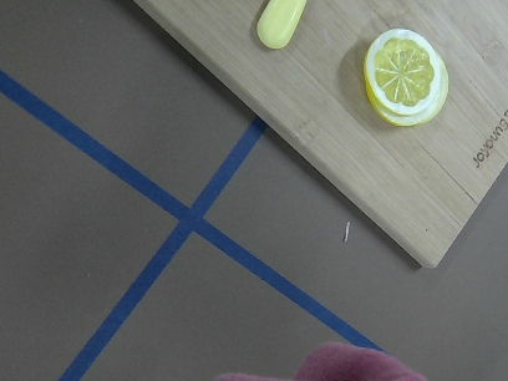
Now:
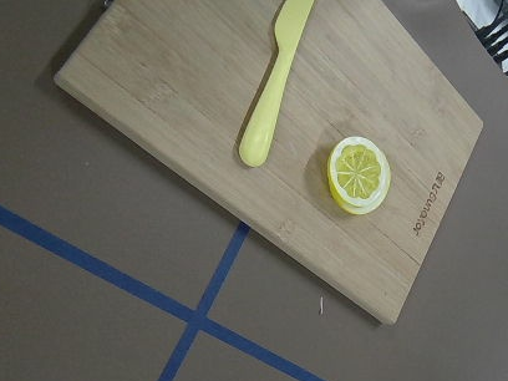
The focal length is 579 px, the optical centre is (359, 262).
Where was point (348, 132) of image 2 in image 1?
[398, 27]
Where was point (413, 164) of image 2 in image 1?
[482, 82]
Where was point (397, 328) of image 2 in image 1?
[440, 275]
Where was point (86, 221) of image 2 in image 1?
[71, 83]
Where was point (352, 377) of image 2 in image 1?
[376, 323]
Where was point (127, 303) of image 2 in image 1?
[109, 184]
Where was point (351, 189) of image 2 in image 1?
[392, 92]
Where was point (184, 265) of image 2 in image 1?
[182, 154]
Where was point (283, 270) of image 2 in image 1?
[302, 181]
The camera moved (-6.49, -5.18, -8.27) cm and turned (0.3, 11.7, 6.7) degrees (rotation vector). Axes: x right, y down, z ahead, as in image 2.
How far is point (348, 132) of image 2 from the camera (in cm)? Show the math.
Match in image 1: (398, 27)
Lens distortion: small
Corrected for the turn = (398, 27) rotated by (-0.3, -11.7, -6.7) degrees = (252, 32)
Shift in y = 32 - 132 = -100 px
Pixels from centre = 32 - 262 = -230 px
Depth = (focal length * move down - pixels from centre * move ahead) / shift = (579 * (-5.18) - (-230) * (-8.27)) / (-100) = (-2999.22 - 1902.1) / (-100) = -4901.32 / (-100) = 49.0 cm
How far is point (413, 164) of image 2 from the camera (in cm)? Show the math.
Match in image 1: (482, 82)
Lens distortion: small
Corrected for the turn = (482, 82) rotated by (-0.3, -11.7, -6.7) degrees = (341, 83)
Shift in y = 83 - 164 = -81 px
Pixels from centre = 83 - 262 = -179 px
Depth = (focal length * move down - pixels from centre * move ahead) / shift = (579 * (-5.18) - (-179) * (-8.27)) / (-81) = (-2999.22 - 1480.33) / (-81) = -4479.55 / (-81) = 55.3 cm
